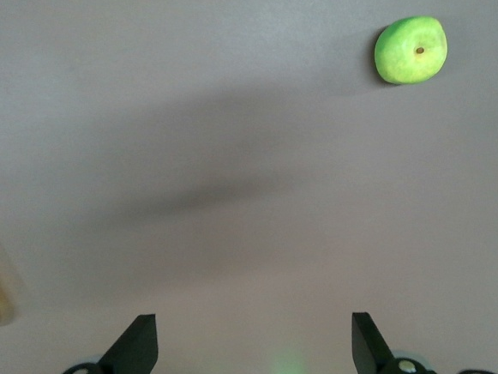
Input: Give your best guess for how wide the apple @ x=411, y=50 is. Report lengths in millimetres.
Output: 85 millimetres
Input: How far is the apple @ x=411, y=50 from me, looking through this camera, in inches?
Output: 15.3 inches
